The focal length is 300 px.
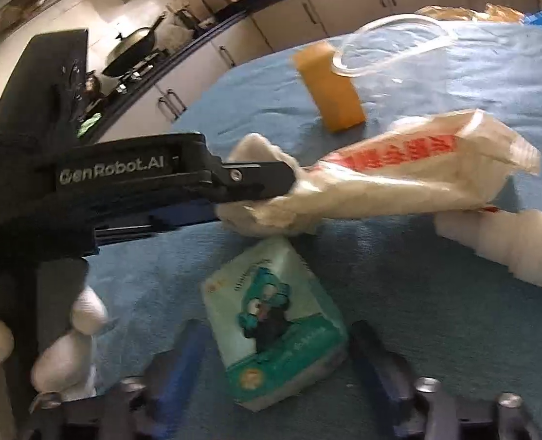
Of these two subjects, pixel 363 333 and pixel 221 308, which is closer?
pixel 363 333

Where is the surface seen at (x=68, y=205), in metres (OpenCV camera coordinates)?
(-0.061, -0.006, 0.075)

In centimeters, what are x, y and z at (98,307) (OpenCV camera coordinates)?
(-7.8, 3.8, 11.4)

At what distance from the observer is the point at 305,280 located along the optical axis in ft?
0.41

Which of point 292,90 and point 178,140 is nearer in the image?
point 178,140

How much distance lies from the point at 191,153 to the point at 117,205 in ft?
0.10

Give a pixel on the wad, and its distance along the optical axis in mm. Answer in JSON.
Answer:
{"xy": [254, 145], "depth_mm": 153}

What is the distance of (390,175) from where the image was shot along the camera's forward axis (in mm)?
109

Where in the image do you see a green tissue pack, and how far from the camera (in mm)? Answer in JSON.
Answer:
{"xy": [278, 325], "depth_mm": 118}

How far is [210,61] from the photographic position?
122.7 centimetres

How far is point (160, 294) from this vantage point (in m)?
0.20

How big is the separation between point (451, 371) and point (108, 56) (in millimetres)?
1642

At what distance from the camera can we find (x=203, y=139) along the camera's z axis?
0.326 feet

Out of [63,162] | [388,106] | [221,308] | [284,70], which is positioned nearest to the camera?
[63,162]

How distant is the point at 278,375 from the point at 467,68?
284 mm

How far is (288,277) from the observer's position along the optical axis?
0.13 meters

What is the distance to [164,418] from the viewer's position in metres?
0.07

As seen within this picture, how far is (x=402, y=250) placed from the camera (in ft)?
0.44

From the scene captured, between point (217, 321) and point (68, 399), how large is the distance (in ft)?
0.28
